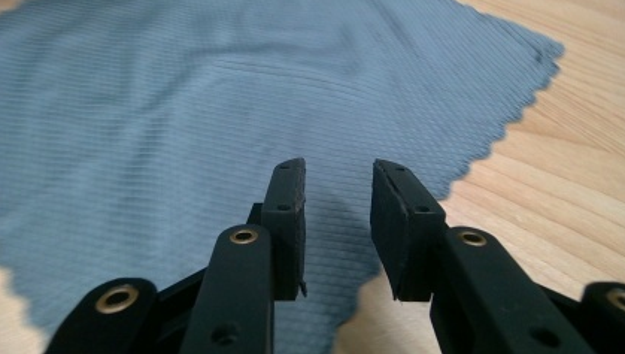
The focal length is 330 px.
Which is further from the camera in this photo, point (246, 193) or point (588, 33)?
point (588, 33)

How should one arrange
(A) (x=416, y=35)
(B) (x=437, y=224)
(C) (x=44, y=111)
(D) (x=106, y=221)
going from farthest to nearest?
(A) (x=416, y=35), (C) (x=44, y=111), (D) (x=106, y=221), (B) (x=437, y=224)

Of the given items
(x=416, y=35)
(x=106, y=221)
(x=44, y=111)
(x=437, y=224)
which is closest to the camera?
(x=437, y=224)

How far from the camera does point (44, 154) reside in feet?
0.430

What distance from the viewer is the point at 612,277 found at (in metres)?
0.107

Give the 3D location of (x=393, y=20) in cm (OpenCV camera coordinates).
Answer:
(4.4, -8.6, 17.6)

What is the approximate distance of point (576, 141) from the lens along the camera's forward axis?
0.135 meters

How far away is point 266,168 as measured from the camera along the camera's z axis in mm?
128

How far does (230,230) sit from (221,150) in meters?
0.068

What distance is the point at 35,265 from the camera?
10.8cm

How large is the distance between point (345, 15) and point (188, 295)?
16.5 cm

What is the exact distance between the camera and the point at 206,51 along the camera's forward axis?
16.1 centimetres

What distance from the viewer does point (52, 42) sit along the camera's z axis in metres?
0.166

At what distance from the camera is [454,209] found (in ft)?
0.390

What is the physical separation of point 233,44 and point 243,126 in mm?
54

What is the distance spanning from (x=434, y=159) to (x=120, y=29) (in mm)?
173

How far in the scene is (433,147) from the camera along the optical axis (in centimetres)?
13.3

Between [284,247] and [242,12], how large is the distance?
0.153 m

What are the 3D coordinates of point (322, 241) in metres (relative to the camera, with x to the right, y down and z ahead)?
(0.004, 0.022, 0.113)

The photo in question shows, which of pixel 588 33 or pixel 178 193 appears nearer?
pixel 178 193

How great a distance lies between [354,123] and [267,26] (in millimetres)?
78

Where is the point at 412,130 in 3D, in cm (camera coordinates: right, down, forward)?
(4.2, -2.0, 13.7)

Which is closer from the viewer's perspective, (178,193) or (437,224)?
(437,224)
